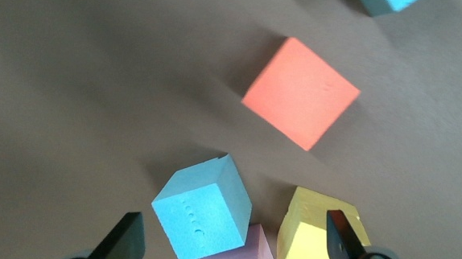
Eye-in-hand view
How wide does the hand have to open to take the orange block located at (298, 92)? In millimeters, please. A rough figure will do. Just the number. 62
What's the actual width across the blue block located at (203, 207)? In millimeters, please. A rough figure will do. Just the number. 80
From where this photo was taken, how far away is the blue block located at (203, 207)? In millimeters, please. A rough figure will do. Just the number. 240
Checking: how far is the blue block located at (203, 207) from the orange block located at (298, 92)? In millimeters, please. A rough figure will do. Just the number. 114
